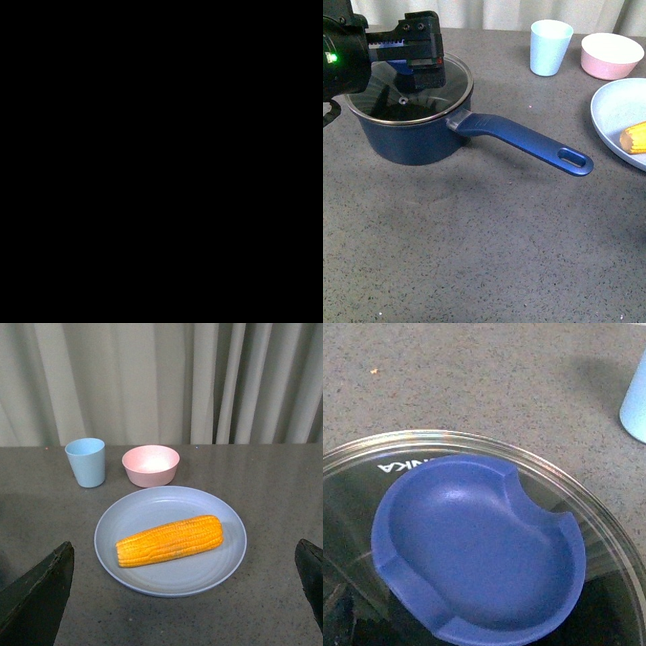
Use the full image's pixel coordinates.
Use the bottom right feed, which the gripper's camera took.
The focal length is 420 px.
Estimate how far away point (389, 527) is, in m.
0.116
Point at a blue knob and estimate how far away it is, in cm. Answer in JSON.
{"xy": [478, 553], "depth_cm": 12.1}
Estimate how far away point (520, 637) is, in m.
0.100
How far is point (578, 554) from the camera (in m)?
0.121
